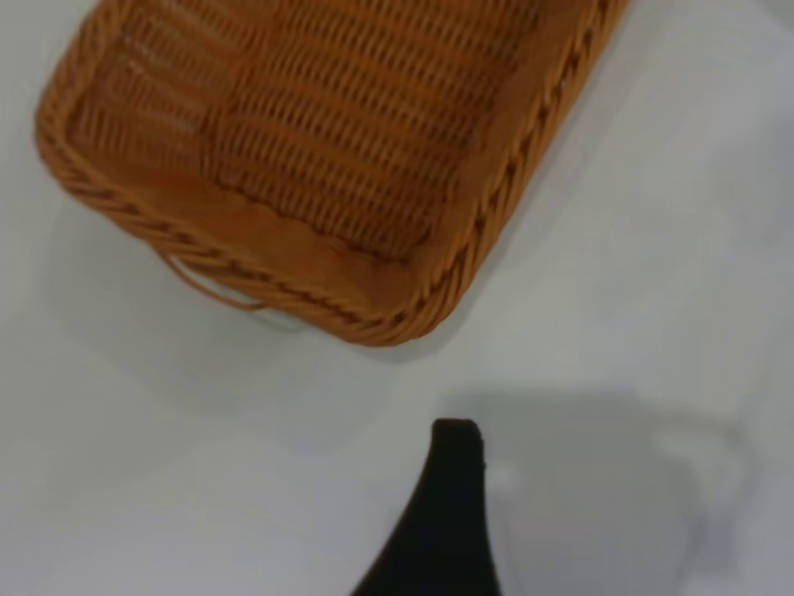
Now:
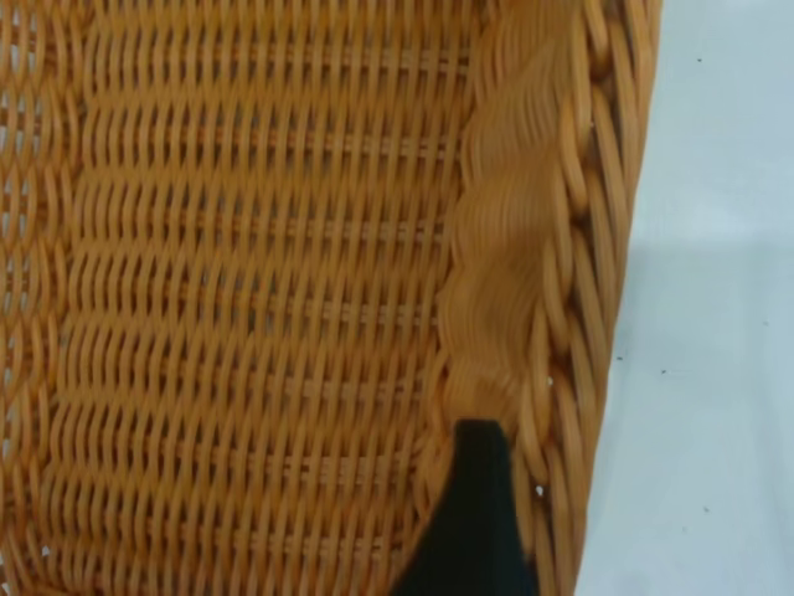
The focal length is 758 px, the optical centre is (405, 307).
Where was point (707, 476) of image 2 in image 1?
[610, 226]
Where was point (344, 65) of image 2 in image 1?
out of view
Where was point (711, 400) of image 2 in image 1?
[626, 187]
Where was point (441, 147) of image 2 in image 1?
[531, 4]
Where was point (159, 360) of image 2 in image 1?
[328, 68]
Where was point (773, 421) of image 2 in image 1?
[655, 207]
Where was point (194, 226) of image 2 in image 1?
[376, 1]
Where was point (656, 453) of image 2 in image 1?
[587, 207]
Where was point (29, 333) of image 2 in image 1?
[256, 28]
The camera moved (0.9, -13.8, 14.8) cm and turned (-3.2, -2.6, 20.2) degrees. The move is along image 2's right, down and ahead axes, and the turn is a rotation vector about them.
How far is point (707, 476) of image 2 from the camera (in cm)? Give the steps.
In image 1: (610, 226)
Lens distortion: small
With the camera's turn undone = (610, 226) rotated by (3.2, 2.6, -20.2) degrees = (600, 109)
Disparity in y = 109 - 476 = -367 px
Pixels from centre = 109 - 307 = -198 px
Depth = (focal length * move down - pixels from centre * move ahead) / disparity = (758 * (-13.8) - (-198) * 14.8) / (-367) = (-10460.4 - (-2930.4)) / (-367) = -7530 / (-367) = 20.5 cm
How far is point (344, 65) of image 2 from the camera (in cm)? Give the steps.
In image 1: out of view, so can't triangulate
Depth by eye: about 21.7 cm
